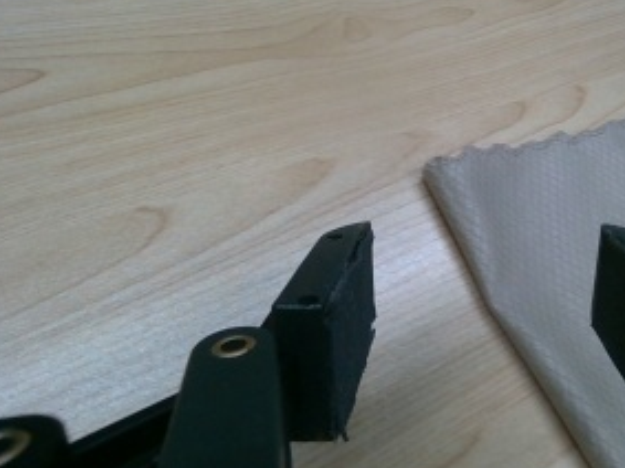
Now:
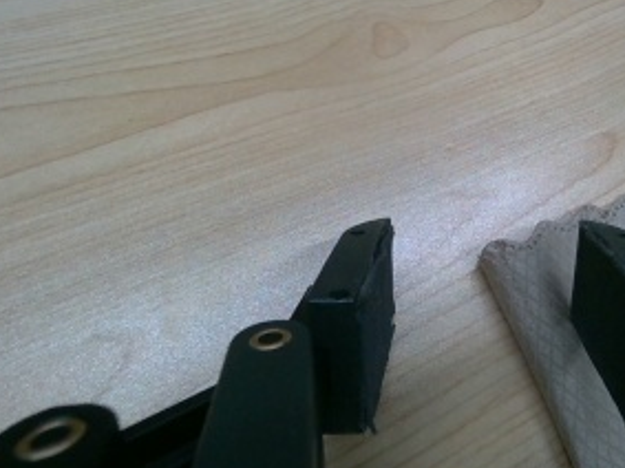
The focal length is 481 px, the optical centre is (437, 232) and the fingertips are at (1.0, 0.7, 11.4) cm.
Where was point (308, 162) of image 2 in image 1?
[296, 106]
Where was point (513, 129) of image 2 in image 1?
[449, 95]
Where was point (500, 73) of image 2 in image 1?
[440, 58]
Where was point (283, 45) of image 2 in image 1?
[276, 27]
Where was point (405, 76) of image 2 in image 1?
[369, 54]
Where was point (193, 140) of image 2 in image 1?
[208, 86]
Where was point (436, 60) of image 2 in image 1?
[392, 46]
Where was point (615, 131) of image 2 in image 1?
[524, 101]
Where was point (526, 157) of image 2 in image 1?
[459, 114]
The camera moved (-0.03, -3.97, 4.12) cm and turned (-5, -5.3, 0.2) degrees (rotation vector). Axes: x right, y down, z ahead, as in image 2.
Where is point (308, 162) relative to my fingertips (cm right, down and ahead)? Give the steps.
In image 1: (296, 106)
Lens distortion: small
With the camera's turn undone = (296, 106) rotated by (5, 5.3, -0.2) degrees = (340, 64)
Disparity in y = 64 - 162 = -98 px
Pixels from centre = 64 - 232 = -168 px
Depth = (focal length * move down - pixels from centre * move ahead) / disparity = (481 * (-3.97) - (-168) * 4.12) / (-98) = (-1909.57 - (-692.16)) / (-98) = -1217.41 / (-98) = 12.4 cm
Right of the camera = (x - centre x) * depth / focal length = (308 - 437) * 12.4 / 481 = -3.3 cm
Down from the camera = (y - centre y) * depth / focal length = (162 - 232) * 12.4 / 481 = -1.8 cm
From the fingertips = (right, down, depth) - fingertips = (-3.3, -1.8, 12.4) - (1.0, 0.7, 11.4) = (-4.3, -2.5, 1.0) cm
Would the fingertips close on that exact spot? no
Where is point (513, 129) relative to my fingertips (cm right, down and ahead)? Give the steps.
In image 1: (449, 95)
Lens distortion: small
With the camera's turn undone = (449, 95) rotated by (5, 5.3, -0.2) degrees = (494, 47)
Disparity in y = 47 - 129 = -82 px
Pixels from centre = 47 - 232 = -185 px
Depth = (focal length * move down - pixels from centre * move ahead) / disparity = (481 * (-3.97) - (-185) * 4.12) / (-82) = (-1909.57 - (-762.2)) / (-82) = -1147.37 / (-82) = 14.0 cm
Right of the camera = (x - centre x) * depth / focal length = (513 - 437) * 14.0 / 481 = 2.2 cm
Down from the camera = (y - centre y) * depth / focal length = (129 - 232) * 14.0 / 481 = -3.0 cm
From the fingertips = (right, down, depth) - fingertips = (2.2, -3.0, 14.0) - (1.0, 0.7, 11.4) = (1.2, -3.7, 2.6) cm
Would the fingertips close on that exact spot? no
